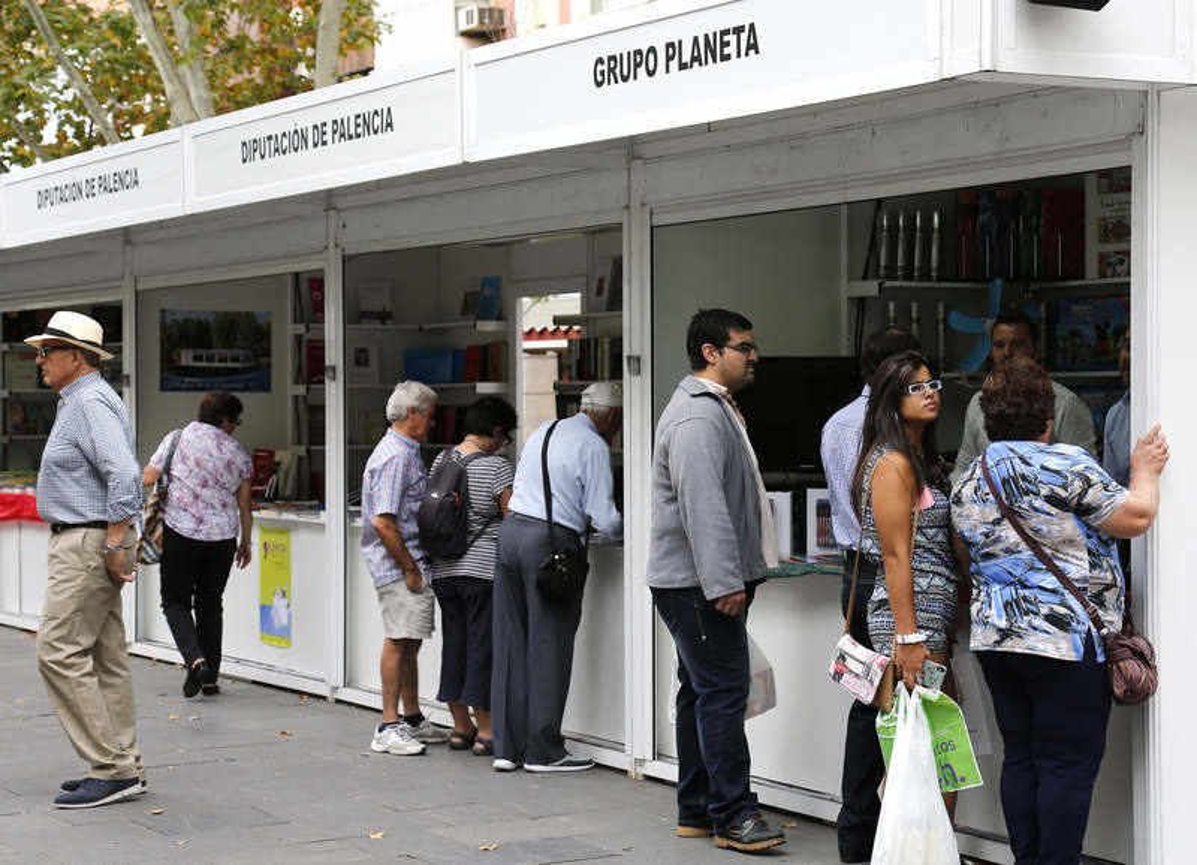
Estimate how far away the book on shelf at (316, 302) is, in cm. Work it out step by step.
Edge pixels: (314, 273), (315, 325)
Actual span ≈ 33.6 cm
Apparent span = sqrt((315 - 314)^2 + (325 - 273)^2) = 52 px
Focal length ≈ 1820 px
Distance = focal length * actual span / apparent span = 1820 * 33.6 / 52 = 1176.0 cm
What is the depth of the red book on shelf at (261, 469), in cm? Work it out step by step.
Edge pixels: (262, 448), (262, 495)
Actual span ≈ 31.2 cm
Apparent span = 495 - 448 = 47 px
Distance = focal length * actual span / apparent span = 1820 * 31.2 / 47 = 1208.2 cm
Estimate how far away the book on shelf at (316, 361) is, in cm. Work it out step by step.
Edge pixels: (314, 338), (314, 384)
Actual span ≈ 30.3 cm
Apparent span = 384 - 338 = 46 px
Distance = focal length * actual span / apparent span = 1820 * 30.3 / 46 = 1198.8 cm
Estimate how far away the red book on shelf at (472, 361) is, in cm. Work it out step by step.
Edge pixels: (473, 345), (471, 382)
Actual span ≈ 24.4 cm
Apparent span = sqrt((473 - 471)^2 + (382 - 345)^2) = 37 px
Distance = focal length * actual span / apparent span = 1820 * 24.4 / 37 = 1200.2 cm
